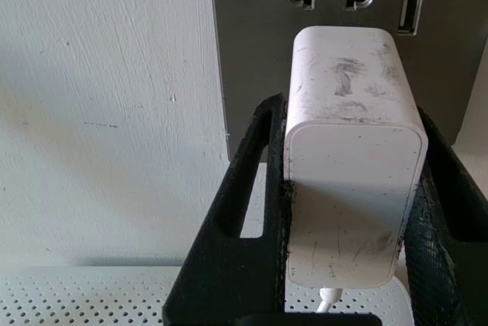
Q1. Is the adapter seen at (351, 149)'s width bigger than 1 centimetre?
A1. Yep

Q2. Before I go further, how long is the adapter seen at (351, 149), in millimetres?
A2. It measures roughly 75 millimetres.

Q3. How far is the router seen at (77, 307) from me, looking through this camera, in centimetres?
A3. Somewhere near 19.3 centimetres.

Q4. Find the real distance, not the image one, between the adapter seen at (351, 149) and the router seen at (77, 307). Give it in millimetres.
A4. About 167 millimetres.

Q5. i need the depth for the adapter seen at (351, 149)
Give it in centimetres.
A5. Roughly 9.4 centimetres from the viewpoint.

